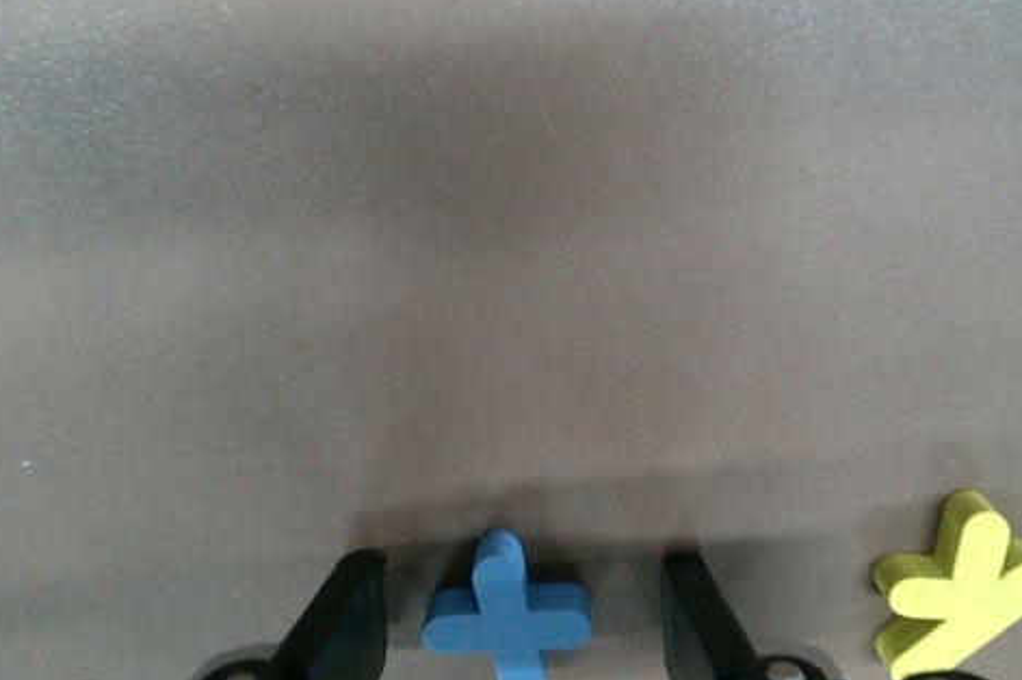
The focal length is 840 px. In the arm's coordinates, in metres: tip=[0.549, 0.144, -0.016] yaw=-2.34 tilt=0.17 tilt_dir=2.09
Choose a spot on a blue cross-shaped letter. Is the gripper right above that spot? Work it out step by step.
Blue cross-shaped letter: pixel (507, 613)
Going straight down, the gripper lands at: (523, 594)
Offset right in the picture ≈ -0.001 m
Offset up in the picture ≈ 0.009 m (measured parallel to the ground, though from here the point appears below the landing spot)
Picture right, in the arm's axes = (cos(yaw), sin(yaw)) = (cos(-2.34), sin(-2.34)) = (-0.696, -0.718)
Picture up, in the arm's axes = (-sin(yaw), cos(yaw)) = (0.718, -0.696)
Move = offset right × picture right + offset up × picture up = -0.001 × (-0.696, -0.718) + 0.009 × (0.718, -0.696) = (0.007, -0.006) m
New position = tip + move = (0.549, 0.144) + (0.007, -0.006) = (0.556, 0.138) m
Distance to move = √(0.007² + (-0.006)²) = 0.009 m
Lined up (within 0.02 m)? 0.009 < 0.02, so yes
